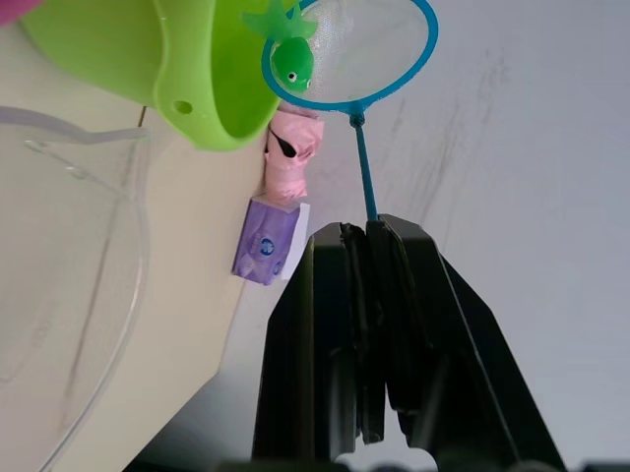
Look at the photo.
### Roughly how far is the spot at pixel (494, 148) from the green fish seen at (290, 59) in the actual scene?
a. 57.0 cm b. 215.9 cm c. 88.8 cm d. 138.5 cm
a

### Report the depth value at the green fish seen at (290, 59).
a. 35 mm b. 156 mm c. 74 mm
b

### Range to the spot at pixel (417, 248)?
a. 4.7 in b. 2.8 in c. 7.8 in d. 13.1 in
b

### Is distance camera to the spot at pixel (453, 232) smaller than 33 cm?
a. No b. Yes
a

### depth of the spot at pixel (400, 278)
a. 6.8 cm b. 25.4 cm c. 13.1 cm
a

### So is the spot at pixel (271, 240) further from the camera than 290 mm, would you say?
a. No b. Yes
b

